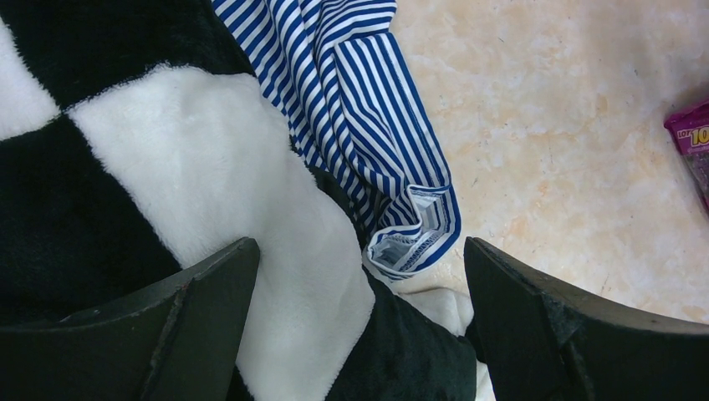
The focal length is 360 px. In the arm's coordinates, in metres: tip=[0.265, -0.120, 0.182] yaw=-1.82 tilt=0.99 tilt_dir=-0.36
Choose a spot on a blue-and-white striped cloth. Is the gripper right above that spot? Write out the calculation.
Blue-and-white striped cloth: pixel (318, 43)
Where the gripper would land: (348, 246)
Offset right in the picture ≈ -0.013 m
Offset up in the picture ≈ 0.164 m
Picture right, in the arm's axes = (cos(yaw), sin(yaw)) = (cos(-1.82), sin(-1.82)) = (-0.247, -0.969)
Picture up, in the arm's axes = (-sin(yaw), cos(yaw)) = (0.969, -0.247)
Move = offset right * picture right + offset up * picture up = -0.013 * (-0.247, -0.969) + 0.164 * (0.969, -0.247) = (0.162, -0.028) m
New position = tip + move = (0.265, -0.120) + (0.162, -0.028) = (0.427, -0.148) m
Distance to move = sqrt(0.162^2 + (-0.028)^2) = 0.164 m
Lined up (within 0.02 m)? 0.164 >= 0.02, so no
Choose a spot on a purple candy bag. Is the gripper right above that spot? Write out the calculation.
Purple candy bag: pixel (687, 123)
Where the gripper would land: (348, 246)
Offset right in the picture ≈ 0.358 m
Offset up in the picture ≈ 0.120 m
Picture right, in the arm's axes = (cos(yaw), sin(yaw)) = (cos(-1.82), sin(-1.82)) = (-0.247, -0.969)
Picture up, in the arm's axes = (-sin(yaw), cos(yaw)) = (0.969, -0.247)
Move = offset right * picture right + offset up * picture up = 0.358 * (-0.247, -0.969) + 0.120 * (0.969, -0.247) = (0.028, -0.377) m
New position = tip + move = (0.265, -0.120) + (0.028, -0.377) = (0.293, -0.497) m
Distance to move = sqrt(0.028^2 + (-0.377)^2) = 0.378 m
Lined up (within 0.02 m)? 0.378 >= 0.02, so no
